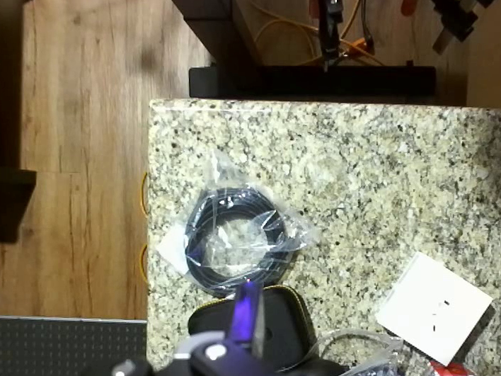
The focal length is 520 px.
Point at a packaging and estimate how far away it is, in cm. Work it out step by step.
Position in the image: (233, 241)
Opposite edges: (197, 284), (270, 191)
Size in pixels = √((270 - 197)² + (284 - 191)²) = 118 px
True size ≈ 14.5 cm
Distance = focal length × true size / size in pixels = 520 × 14.5 / 118 = 63.9 cm
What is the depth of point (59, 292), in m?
1.588
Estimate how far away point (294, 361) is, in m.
0.625
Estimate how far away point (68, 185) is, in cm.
155.6
